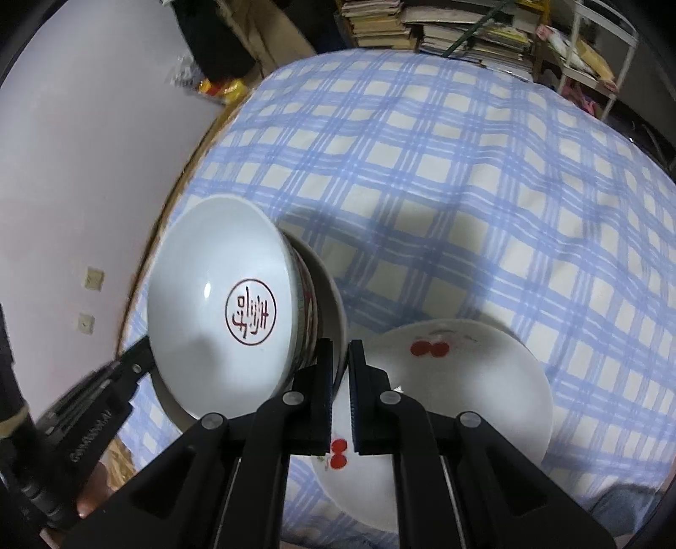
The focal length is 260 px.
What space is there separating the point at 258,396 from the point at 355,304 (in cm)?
11.1

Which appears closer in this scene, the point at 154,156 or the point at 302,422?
the point at 302,422

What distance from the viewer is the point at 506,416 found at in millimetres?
149

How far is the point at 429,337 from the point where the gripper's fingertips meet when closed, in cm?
7.2

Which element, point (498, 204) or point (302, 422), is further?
point (498, 204)

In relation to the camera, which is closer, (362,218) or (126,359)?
(126,359)

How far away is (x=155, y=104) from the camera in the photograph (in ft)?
2.119

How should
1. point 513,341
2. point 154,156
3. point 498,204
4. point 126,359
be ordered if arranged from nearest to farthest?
point 126,359 < point 513,341 < point 498,204 < point 154,156

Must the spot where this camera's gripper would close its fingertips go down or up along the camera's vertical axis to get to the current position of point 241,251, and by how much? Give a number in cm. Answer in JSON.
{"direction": "up", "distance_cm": 5.2}

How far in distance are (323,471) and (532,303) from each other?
0.703ft

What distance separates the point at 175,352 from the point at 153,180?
1055mm

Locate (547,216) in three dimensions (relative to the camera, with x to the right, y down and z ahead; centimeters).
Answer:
(18.8, -5.8, 17.1)

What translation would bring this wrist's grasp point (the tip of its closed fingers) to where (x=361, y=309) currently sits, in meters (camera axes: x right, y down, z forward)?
(0.019, -0.013, 0.081)

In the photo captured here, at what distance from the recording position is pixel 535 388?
138 mm

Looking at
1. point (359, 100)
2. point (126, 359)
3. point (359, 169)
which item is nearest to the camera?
point (126, 359)

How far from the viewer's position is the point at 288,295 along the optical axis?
5.20 inches

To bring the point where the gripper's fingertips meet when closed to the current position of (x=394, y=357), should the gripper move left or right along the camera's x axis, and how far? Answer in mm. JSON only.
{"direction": "right", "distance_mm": 40}

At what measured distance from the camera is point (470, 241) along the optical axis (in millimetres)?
186

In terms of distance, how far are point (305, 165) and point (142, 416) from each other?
0.411m

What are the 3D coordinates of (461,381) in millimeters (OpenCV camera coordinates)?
(92, 75, 168)

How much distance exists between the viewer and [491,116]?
0.666ft

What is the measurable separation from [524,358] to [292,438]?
0.162 m

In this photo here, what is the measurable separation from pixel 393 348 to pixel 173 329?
0.148 metres

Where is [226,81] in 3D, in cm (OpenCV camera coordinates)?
(-41.8, -75.1, 70.3)

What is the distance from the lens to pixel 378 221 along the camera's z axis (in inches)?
8.60

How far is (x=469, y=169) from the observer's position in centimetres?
19.8

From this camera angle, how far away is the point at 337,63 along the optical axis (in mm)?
299
